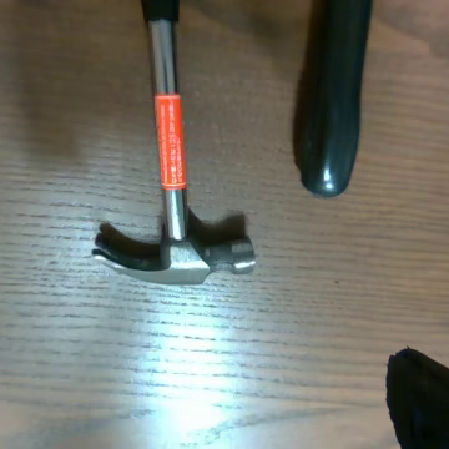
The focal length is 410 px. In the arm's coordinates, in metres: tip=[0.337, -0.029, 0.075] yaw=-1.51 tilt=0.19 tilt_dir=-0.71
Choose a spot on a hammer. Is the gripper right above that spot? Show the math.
Hammer: at (180, 266)
Where the gripper would land: (166, 252)
Gap right in the image ≈ 0.006 m
Gap up in the image ≈ -0.006 m
Image right, in the arm's axes = (cos(yaw), sin(yaw)) = (cos(-1.51), sin(-1.51)) = (0.061, -0.998)
Image up, in the arm's axes = (-sin(yaw), cos(yaw)) = (0.998, 0.061)
Move = gap right · image right + gap up · image up = 0.006 · (0.061, -0.998) + (-0.006) · (0.998, 0.061) = (-0.006, -0.006) m
New position = tip + move = (0.337, -0.029) + (-0.006, -0.006) = (0.331, -0.035) m
Distance to move = √((-0.006)² + (-0.006)²) = 0.008 m
Lined up (within 0.02 m)? 0.008 < 0.02, so yes
